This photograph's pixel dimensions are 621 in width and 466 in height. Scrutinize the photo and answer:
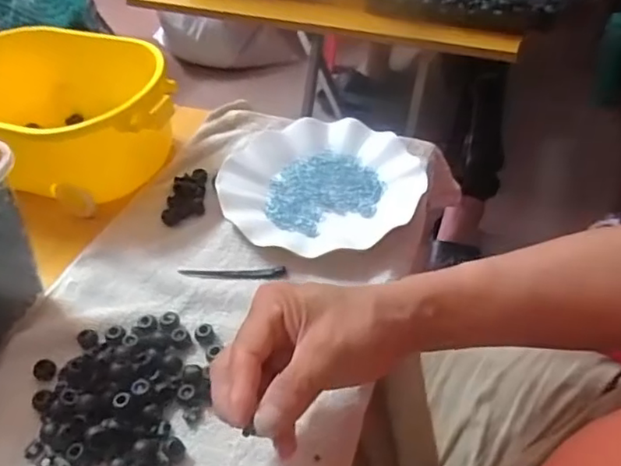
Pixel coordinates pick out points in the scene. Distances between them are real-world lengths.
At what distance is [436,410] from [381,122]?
3.995 ft

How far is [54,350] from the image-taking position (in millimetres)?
461

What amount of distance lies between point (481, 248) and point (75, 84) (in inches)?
31.48

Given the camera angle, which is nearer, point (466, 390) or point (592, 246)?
point (592, 246)

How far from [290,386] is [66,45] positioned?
48.3 centimetres

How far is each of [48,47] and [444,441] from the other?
0.55 metres

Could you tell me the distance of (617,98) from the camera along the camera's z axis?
1.45m

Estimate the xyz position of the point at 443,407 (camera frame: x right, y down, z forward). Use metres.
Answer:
(0.106, 0.138, 0.476)

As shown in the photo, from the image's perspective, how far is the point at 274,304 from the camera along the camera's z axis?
356mm

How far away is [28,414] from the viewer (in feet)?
1.41

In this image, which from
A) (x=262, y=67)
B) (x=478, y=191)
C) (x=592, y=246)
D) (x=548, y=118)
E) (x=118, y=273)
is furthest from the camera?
(x=262, y=67)

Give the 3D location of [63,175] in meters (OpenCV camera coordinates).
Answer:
(-0.221, -0.051, 0.535)

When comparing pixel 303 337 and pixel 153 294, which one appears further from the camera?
pixel 153 294

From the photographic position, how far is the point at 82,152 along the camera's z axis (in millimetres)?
520

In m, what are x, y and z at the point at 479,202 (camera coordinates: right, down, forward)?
(0.332, -0.059, 1.175)

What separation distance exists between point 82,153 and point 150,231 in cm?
8.9

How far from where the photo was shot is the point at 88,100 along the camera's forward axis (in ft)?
2.18

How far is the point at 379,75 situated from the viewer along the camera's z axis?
1.56 m

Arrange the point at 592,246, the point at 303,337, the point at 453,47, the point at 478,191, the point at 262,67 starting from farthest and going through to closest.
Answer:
the point at 262,67 → the point at 478,191 → the point at 453,47 → the point at 592,246 → the point at 303,337

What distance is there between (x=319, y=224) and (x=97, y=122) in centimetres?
21.0

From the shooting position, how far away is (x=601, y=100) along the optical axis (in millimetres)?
1462

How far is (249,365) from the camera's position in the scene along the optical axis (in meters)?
0.34

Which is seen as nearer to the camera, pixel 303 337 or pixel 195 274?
pixel 303 337
